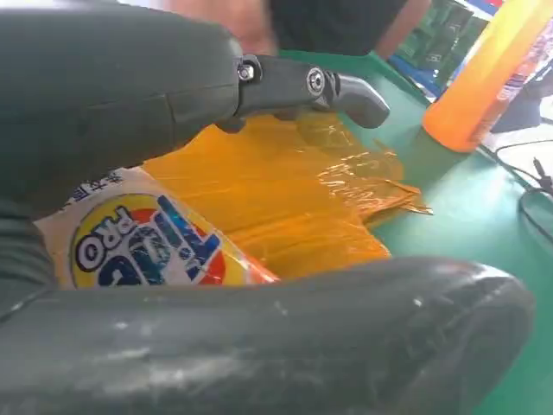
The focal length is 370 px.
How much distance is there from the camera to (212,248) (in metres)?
0.162

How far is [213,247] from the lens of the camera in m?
0.164

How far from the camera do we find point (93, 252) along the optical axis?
0.140 metres

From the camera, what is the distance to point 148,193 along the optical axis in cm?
16.7

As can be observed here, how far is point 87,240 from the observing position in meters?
0.141

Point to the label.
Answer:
(145, 251)

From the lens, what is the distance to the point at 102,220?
0.485 feet
